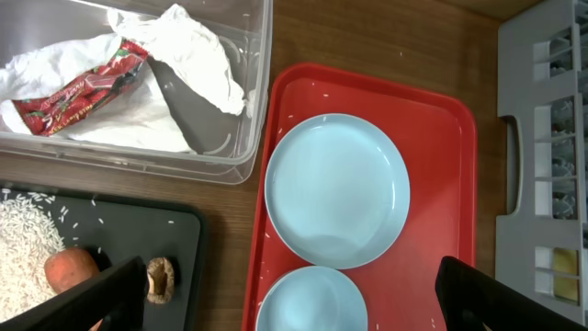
Measured sideways from the fingers, the position of the bowl at pixel 313,302 is 0.9 in right.
In the gripper's forward direction, the gap from the tips to the red wrapper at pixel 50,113 measures 7.8 in.
The red wrapper is positioned to the gripper's left.
For the jaws to point directly at the bowl at pixel 313,302, the camera frame direction is down.
